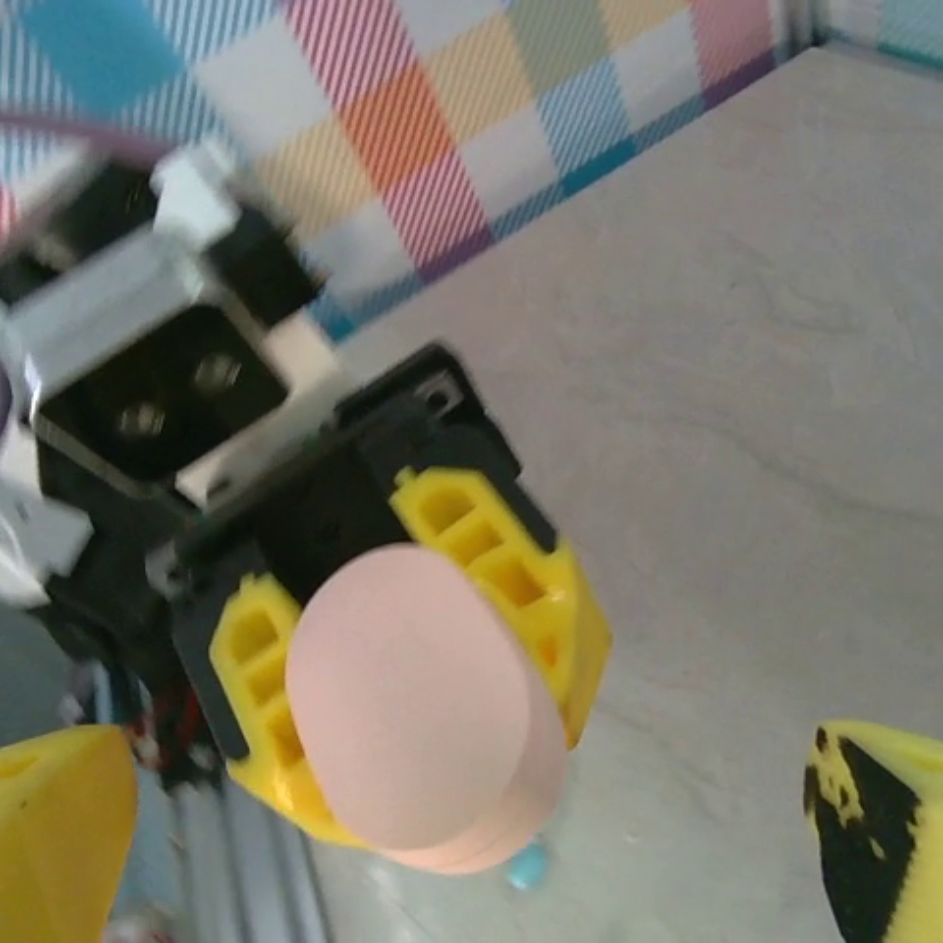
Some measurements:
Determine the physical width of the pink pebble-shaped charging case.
Roughly 0.04 m

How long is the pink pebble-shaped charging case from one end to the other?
Roughly 0.06 m

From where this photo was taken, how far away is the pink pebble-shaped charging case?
Roughly 0.13 m

